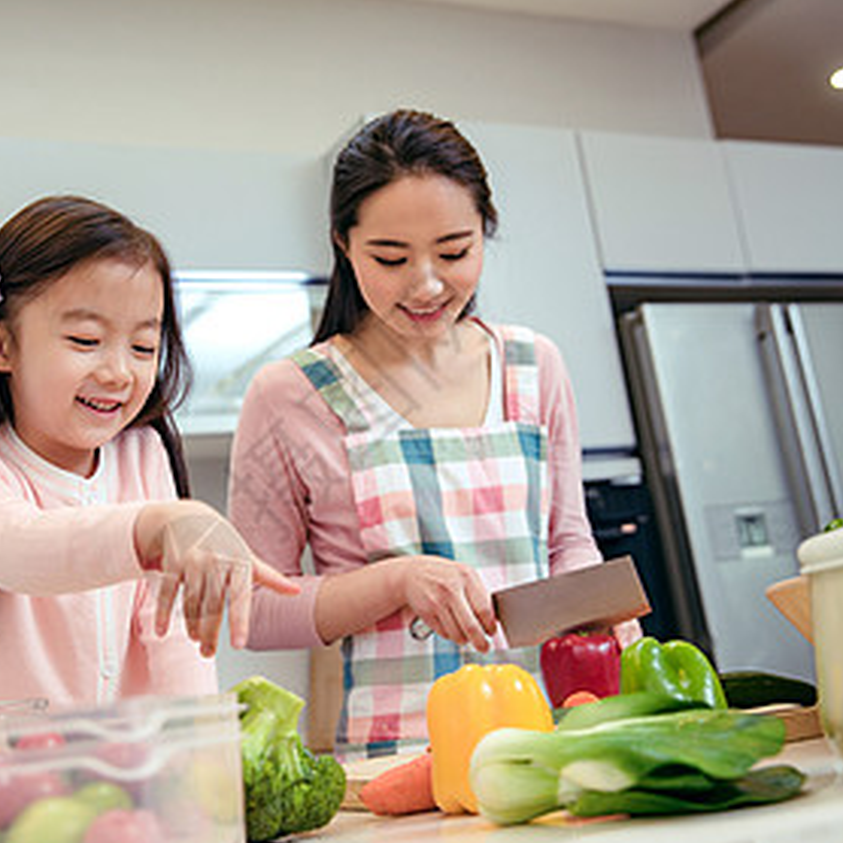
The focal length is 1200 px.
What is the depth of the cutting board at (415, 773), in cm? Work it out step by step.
Endpoints: (345, 798), (818, 713)
Physical size: about 33.6 cm
Size in pixels = sqrt((818 - 345)^2 + (798 - 713)^2) = 481 px
Depth = focal length * physical size / size in pixels = 1200 * 33.6 / 481 = 83.8 cm
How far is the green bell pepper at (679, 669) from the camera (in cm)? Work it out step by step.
Endpoints: (620, 661), (720, 678)
Physical size: about 6.3 cm
Size in pixels = sqrt((720 - 620)^2 + (678 - 661)^2) = 101 px
Depth = focal length * physical size / size in pixels = 1200 * 6.3 / 101 = 74.9 cm
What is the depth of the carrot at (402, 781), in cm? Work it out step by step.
Endpoints: (359, 795), (434, 795)
Physical size: about 4.7 cm
Size in pixels = 434 - 359 = 75 px
Depth = focal length * physical size / size in pixels = 1200 * 4.7 / 75 = 75.2 cm
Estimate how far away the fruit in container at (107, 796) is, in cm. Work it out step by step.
Endpoints: (77, 799), (129, 793)
Physical size: about 2.0 cm
Size in pixels = sqrt((129 - 77)^2 + (799 - 793)^2) = 52 px
Depth = focal length * physical size / size in pixels = 1200 * 2.0 / 52 = 46.2 cm
